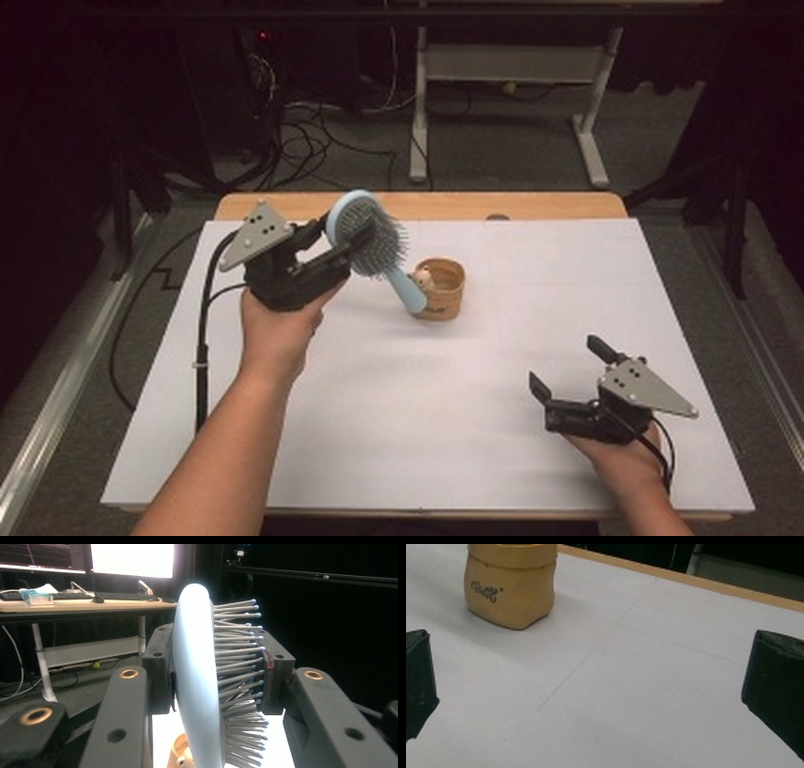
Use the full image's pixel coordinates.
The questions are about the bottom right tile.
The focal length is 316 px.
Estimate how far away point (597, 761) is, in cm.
17.3
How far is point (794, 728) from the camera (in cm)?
7.4
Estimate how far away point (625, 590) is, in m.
0.375
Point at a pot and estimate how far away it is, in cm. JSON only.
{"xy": [510, 573], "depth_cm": 25.3}
